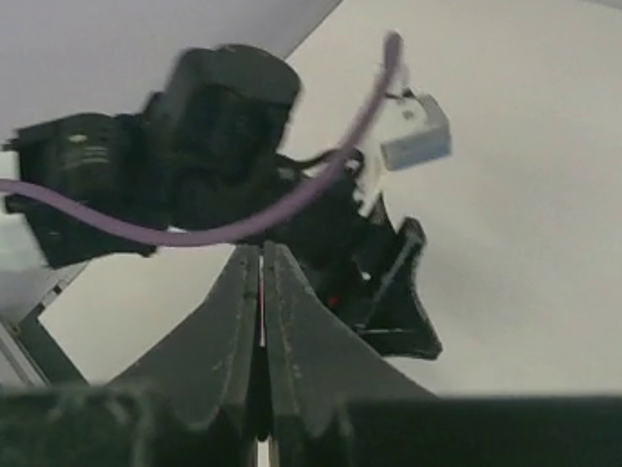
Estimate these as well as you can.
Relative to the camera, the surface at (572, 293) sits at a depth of 0.648 m.
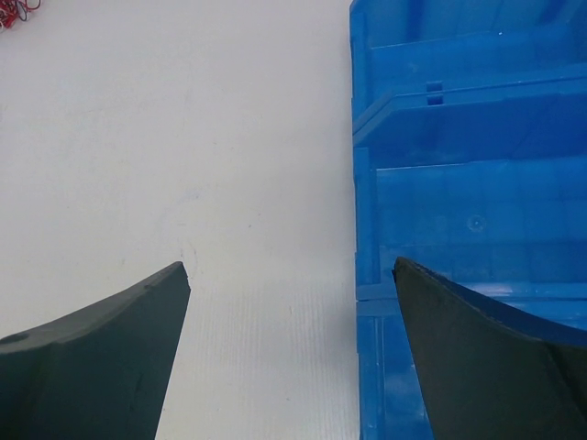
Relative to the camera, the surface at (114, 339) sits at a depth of 0.087 m.
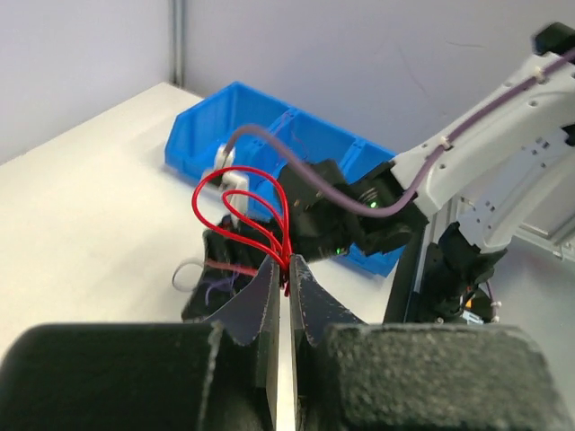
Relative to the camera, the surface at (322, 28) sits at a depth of 0.740 m.
